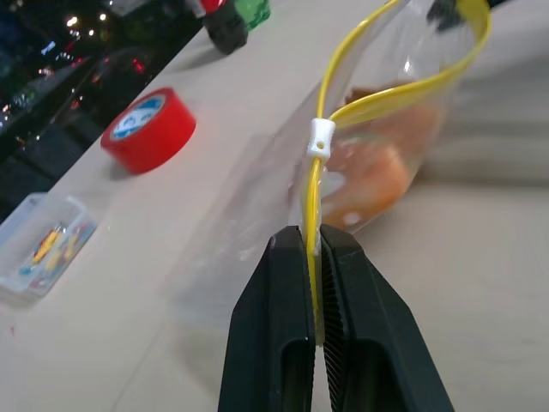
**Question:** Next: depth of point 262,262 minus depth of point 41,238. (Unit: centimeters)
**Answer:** -30.8 cm

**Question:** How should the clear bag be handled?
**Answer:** Grip its edge gently; don't squeeze the contents.

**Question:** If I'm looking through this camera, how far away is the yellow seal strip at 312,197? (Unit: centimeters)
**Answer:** 8.9 cm

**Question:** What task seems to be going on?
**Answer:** Opening or closing a zip bag.

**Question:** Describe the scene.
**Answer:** A black gripper holds the yellow seal of a clear plastic bag with a white slider, and orange-brown items are visible inside the bag. A red roll of tape and a small clear container of colorful items sit on a pale surface. Dark glass with reflected or distant lights is visible at the upper left.

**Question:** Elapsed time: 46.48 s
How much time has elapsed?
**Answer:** 46.48 s

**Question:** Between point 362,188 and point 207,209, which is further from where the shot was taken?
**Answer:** point 207,209

